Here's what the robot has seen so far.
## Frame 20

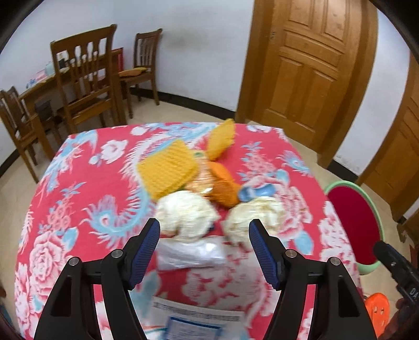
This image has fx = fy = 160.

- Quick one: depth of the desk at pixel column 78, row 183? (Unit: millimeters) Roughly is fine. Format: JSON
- {"answer_mm": 219}
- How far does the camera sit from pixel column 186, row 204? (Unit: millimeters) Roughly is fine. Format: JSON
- {"answer_mm": 156}
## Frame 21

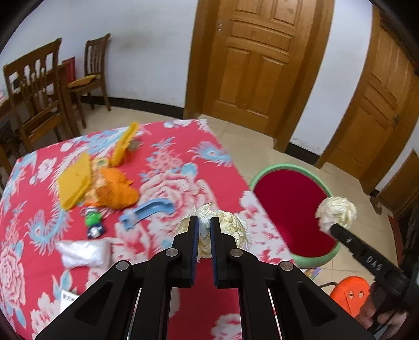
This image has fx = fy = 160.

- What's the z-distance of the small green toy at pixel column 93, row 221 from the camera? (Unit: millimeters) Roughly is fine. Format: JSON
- {"answer_mm": 170}
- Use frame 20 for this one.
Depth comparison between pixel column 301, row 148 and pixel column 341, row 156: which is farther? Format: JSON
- {"answer": "pixel column 301, row 148"}
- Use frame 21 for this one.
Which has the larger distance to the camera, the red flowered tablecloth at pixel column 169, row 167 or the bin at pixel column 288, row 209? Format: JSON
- {"answer": "bin"}
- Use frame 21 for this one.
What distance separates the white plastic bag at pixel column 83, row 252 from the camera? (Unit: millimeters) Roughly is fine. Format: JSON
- {"answer_mm": 130}
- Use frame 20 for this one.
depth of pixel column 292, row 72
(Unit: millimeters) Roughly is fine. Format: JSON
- {"answer_mm": 1036}
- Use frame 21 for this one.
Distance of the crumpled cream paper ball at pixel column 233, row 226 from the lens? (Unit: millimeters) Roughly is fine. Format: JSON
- {"answer_mm": 127}
